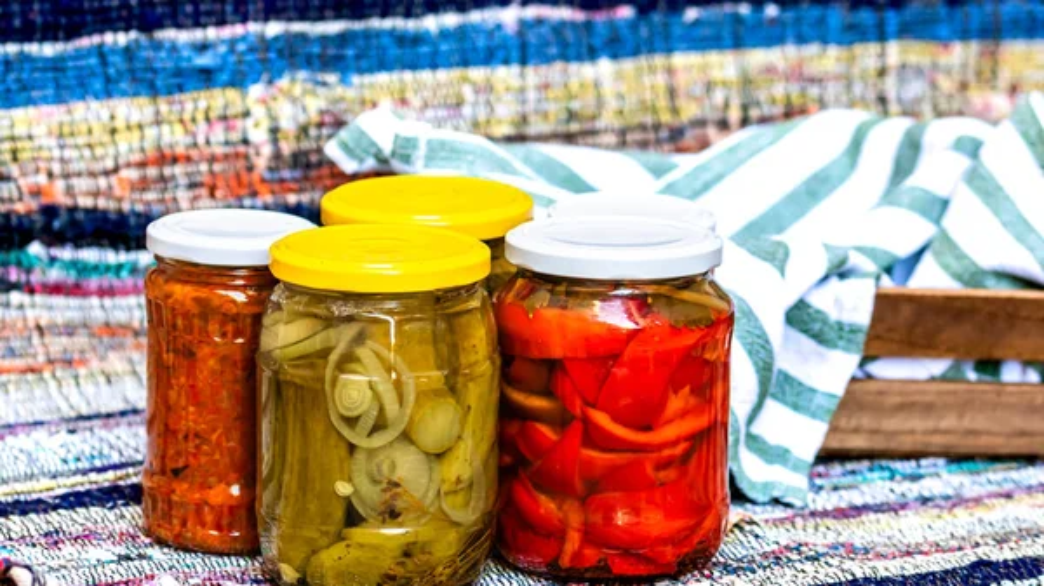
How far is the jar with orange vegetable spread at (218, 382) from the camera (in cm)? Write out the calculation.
Edges: (237, 210), (177, 548)
True size ≈ 13.6 cm
Apparent size = √((237 - 177)² + (548 - 210)²) = 343 px
Focal length ≈ 2360 px
Depth = focal length × true size / apparent size = 2360 × 13.6 / 343 = 93.6 cm
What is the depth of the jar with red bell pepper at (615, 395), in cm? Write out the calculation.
Edges: (613, 215), (613, 578)
True size ≈ 14.0 cm
Apparent size = 578 - 215 = 363 px
Depth = focal length × true size / apparent size = 2360 × 14.0 / 363 = 91.0 cm
